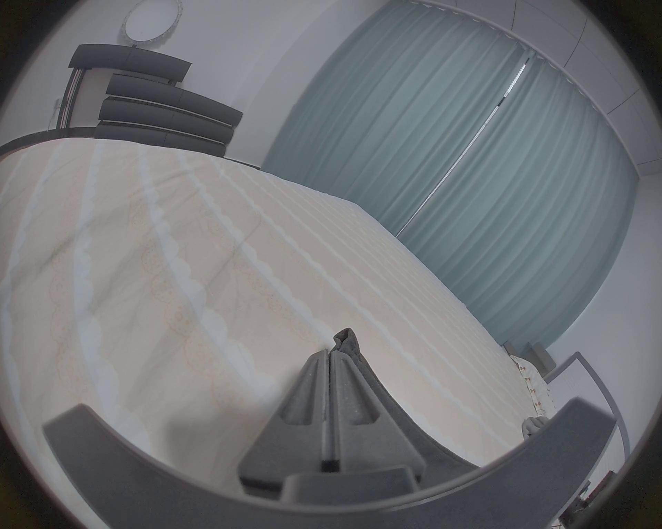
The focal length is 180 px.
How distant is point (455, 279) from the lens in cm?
115.3

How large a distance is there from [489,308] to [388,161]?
1372mm

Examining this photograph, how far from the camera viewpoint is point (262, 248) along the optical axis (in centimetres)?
20.3

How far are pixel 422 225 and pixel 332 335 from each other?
1282 mm

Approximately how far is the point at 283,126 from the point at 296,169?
594 mm

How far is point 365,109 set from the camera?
1202mm

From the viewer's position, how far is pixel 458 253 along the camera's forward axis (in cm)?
112.0

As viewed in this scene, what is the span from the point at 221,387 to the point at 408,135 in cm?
161.7

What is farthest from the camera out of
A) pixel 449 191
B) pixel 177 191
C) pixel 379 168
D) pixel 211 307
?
pixel 379 168

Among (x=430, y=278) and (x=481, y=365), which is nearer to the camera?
(x=481, y=365)

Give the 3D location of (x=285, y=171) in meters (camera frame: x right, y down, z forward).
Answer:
(-0.459, -0.965, 1.712)

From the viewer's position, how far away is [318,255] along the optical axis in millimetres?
271

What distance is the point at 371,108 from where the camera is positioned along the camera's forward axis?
117.8cm

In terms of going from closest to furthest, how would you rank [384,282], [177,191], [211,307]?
[211,307], [177,191], [384,282]

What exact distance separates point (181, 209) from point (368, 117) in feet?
5.383

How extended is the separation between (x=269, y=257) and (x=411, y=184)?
4.340 ft

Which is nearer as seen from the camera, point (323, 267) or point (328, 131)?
point (323, 267)

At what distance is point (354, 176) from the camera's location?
1368 millimetres

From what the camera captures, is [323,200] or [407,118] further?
[407,118]

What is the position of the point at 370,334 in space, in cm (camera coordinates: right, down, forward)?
(4.8, 8.2, 19.9)

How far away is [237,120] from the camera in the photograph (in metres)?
1.242

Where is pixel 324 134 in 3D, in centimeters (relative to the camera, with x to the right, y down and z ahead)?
(-5.1, -120.2, 143.1)

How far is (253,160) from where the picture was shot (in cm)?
177.5
